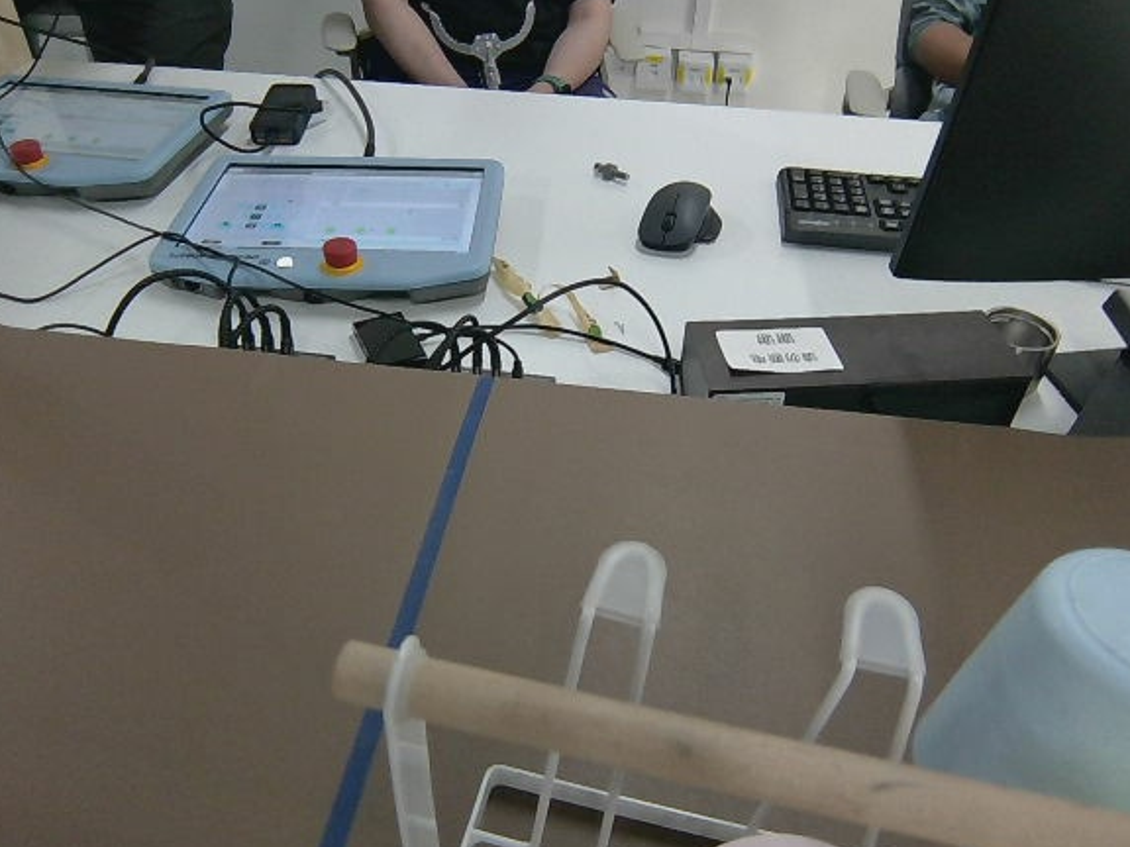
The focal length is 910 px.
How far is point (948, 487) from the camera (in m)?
0.488
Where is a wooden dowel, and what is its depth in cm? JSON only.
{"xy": [732, 761], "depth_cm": 18.8}
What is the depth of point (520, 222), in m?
0.893
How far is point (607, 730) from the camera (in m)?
0.192
